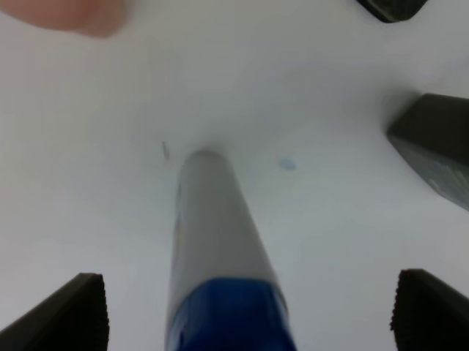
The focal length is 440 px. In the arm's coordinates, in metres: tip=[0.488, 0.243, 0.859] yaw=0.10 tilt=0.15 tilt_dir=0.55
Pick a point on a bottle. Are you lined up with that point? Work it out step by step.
Bottle: at (90, 17)
Going straight down, the gripper lands at: (215, 165)
Error right in the image ≈ -0.059 m
Error up in the image ≈ 0.071 m
Image right, in the arm's axes = (cos(yaw), sin(yaw)) = (cos(0.10), sin(0.10)) = (0.995, 0.100)
Image up, in the arm's axes = (-sin(yaw), cos(yaw)) = (-0.100, 0.995)
Move = error right · image right + error up · image up = -0.059 · (0.995, 0.100) + 0.071 · (-0.100, 0.995) = (-0.066, 0.065) m
Target = tip + move = (0.488, 0.243) + (-0.066, 0.065) = (0.422, 0.308) m
Distance to move = √((-0.066)² + 0.065²) = 0.093 m
Lined up (within 0.02 m)? 0.093 ≥ 0.02, so no
